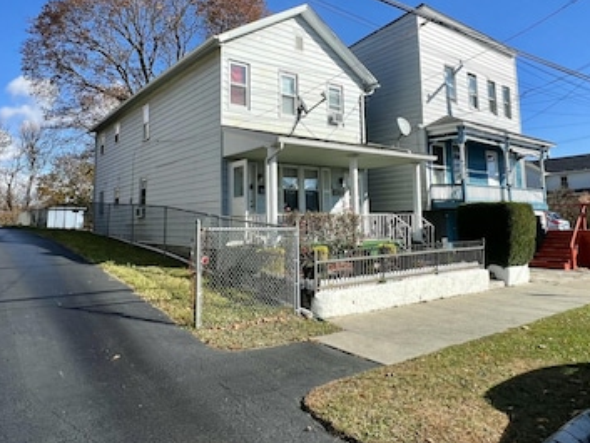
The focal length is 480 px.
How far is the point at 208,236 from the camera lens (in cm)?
1104

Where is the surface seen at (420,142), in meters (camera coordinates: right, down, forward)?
(4.85, -3.13, 18.83)

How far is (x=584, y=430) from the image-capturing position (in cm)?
422

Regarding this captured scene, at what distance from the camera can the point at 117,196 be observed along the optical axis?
21.2 meters

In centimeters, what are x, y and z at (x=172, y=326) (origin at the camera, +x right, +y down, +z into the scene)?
(-184, 154, 740)

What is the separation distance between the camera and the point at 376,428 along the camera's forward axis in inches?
170

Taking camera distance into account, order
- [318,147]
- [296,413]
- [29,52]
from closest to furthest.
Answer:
[296,413] < [318,147] < [29,52]

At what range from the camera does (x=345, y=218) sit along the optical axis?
42.1 feet

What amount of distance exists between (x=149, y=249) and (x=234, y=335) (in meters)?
9.20

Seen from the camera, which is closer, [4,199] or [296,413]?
[296,413]

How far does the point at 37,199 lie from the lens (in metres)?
46.1

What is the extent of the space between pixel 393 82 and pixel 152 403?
17.7 meters

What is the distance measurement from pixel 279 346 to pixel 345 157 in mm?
8627

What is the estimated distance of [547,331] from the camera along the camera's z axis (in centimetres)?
820

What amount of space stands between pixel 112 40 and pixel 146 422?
25.5 m

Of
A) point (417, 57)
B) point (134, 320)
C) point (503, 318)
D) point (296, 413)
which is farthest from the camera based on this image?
point (417, 57)

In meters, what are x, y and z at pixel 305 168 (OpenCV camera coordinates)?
(0.29, -1.76, 15.36)

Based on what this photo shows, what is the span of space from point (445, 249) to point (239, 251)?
517 cm

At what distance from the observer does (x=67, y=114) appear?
26.6 metres

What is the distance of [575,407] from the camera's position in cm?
497

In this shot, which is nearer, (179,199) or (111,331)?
(111,331)

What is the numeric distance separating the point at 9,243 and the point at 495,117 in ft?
65.6

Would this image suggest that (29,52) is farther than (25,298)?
Yes
